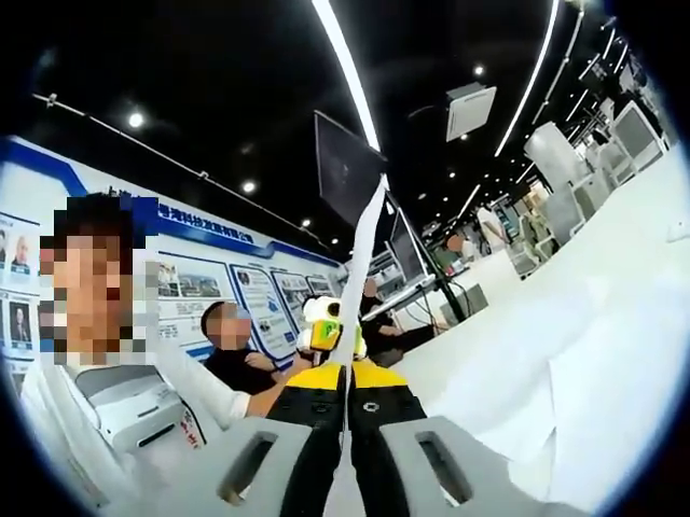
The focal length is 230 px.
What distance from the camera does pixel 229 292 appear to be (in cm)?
191.1

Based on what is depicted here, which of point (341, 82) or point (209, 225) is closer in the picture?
point (341, 82)

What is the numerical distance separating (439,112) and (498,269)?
250.5 cm

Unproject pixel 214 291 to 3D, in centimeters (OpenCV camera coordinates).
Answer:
(-114.3, 25.8, 173.0)

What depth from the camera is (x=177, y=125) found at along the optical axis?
4.611 ft

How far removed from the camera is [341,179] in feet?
3.037

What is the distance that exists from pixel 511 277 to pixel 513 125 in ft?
12.710

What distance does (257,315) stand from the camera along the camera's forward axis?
2105 millimetres

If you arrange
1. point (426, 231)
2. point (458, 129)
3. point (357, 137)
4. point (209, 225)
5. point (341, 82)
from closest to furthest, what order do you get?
point (357, 137)
point (341, 82)
point (209, 225)
point (458, 129)
point (426, 231)

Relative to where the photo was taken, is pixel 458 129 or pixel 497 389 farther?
pixel 458 129

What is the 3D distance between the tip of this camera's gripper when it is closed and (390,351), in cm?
45.3

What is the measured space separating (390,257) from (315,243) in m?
1.695

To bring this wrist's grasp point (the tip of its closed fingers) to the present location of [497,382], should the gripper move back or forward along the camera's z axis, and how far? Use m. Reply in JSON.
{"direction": "forward", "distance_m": 0.056}

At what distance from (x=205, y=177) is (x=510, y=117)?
5.402 metres

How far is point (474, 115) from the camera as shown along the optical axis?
2.406m

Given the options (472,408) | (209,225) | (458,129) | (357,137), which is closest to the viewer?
(472,408)

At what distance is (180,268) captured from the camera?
1.501m

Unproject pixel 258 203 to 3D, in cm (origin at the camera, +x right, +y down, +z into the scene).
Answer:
(-128.5, -86.6, 309.7)

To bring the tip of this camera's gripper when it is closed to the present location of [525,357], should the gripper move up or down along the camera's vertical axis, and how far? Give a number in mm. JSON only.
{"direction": "down", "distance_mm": 58}

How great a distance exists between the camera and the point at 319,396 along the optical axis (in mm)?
79

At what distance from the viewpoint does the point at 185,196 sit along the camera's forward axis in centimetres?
189.5

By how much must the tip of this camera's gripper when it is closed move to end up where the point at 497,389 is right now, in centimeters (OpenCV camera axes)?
(15.0, 8.0, 4.4)

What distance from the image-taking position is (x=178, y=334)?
1161 millimetres

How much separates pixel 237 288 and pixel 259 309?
0.318m

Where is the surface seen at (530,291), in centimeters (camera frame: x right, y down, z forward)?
(40.0, 6.4, 36.6)

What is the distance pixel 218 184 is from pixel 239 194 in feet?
1.496
